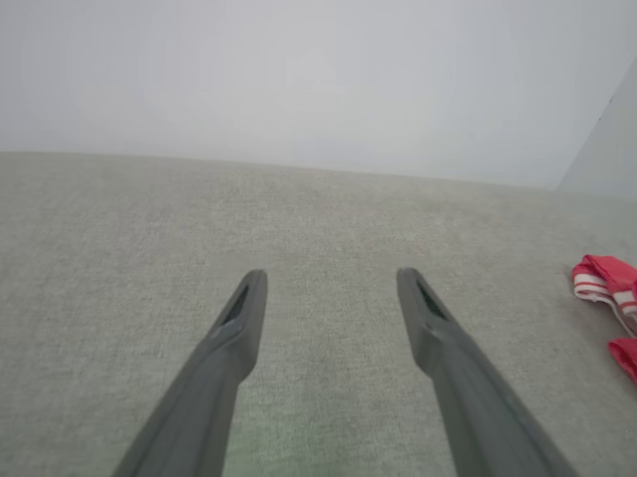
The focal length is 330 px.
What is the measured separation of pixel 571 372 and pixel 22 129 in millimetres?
640

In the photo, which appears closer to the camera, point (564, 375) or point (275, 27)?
point (564, 375)

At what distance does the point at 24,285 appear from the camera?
0.188 metres

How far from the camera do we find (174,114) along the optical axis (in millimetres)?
461

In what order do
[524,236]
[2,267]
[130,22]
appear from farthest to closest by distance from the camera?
[130,22] > [524,236] > [2,267]

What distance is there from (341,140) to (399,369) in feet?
1.393

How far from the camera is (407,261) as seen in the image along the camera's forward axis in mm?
240

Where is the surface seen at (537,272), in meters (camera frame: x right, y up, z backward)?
(0.172, -0.027, -0.249)

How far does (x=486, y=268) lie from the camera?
0.806 ft

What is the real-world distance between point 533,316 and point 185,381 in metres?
0.224

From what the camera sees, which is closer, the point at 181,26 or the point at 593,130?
the point at 181,26

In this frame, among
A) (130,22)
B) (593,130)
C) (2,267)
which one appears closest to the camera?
(2,267)

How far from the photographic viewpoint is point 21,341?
0.162m

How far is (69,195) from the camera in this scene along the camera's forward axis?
0.872 ft

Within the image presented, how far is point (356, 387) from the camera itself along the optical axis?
16.2 cm

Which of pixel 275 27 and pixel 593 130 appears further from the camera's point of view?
pixel 593 130

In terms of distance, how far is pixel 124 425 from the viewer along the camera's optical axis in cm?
13.9

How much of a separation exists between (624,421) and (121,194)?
1.214 ft

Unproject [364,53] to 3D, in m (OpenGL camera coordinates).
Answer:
(0.066, 0.267, -0.456)

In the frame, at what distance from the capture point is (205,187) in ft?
0.980

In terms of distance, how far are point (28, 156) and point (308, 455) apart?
0.376 meters

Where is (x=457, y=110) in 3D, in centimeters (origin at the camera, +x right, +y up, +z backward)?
(23.4, 21.8, -53.3)

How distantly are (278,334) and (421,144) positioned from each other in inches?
18.96
